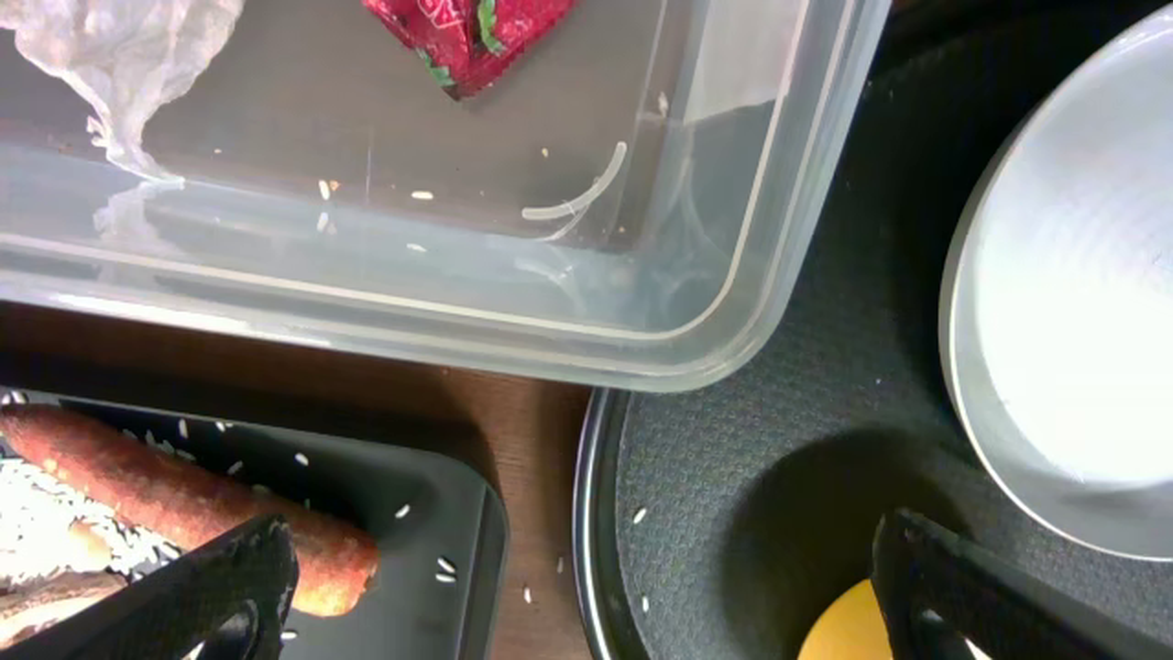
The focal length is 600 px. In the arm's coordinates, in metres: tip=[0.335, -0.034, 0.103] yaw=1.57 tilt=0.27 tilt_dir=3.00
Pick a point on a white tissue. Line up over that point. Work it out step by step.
White tissue: at (129, 48)
Going straight down, the gripper lands at: (571, 371)
Gap right in the picture ~ -0.121 m
Gap up in the picture ~ 0.095 m
Picture right, in the arm's axes = (cos(yaw), sin(yaw)) = (cos(1.57), sin(1.57)) = (0.001, 1.000)
Picture up, in the arm's axes = (-sin(yaw), cos(yaw)) = (-1.000, 0.001)
Move = gap right * picture right + gap up * picture up = -0.121 * (0.001, 1.000) + 0.095 * (-1.000, 0.001) = (-0.095, -0.121) m
New position = tip + move = (0.335, -0.034) + (-0.095, -0.121) = (0.240, -0.155) m
Distance to move = sqrt((-0.095)**2 + (-0.121)**2) = 0.154 m
Lined up to begin with (within 0.02 m)? 0.154 >= 0.02, so no
